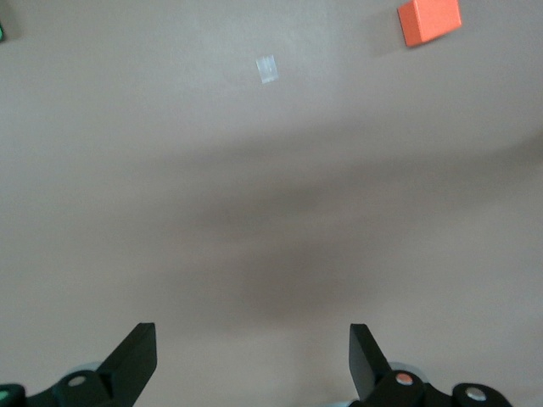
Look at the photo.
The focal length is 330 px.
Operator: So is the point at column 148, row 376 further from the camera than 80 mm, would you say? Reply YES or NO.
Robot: YES
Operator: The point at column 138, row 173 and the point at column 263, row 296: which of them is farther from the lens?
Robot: The point at column 263, row 296
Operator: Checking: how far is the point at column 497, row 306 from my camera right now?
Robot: Roughly 586 mm
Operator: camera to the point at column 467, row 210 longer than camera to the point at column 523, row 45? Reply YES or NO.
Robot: YES
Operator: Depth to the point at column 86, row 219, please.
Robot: Roughly 507 mm
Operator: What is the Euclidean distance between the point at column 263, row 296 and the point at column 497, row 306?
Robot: Roughly 422 mm
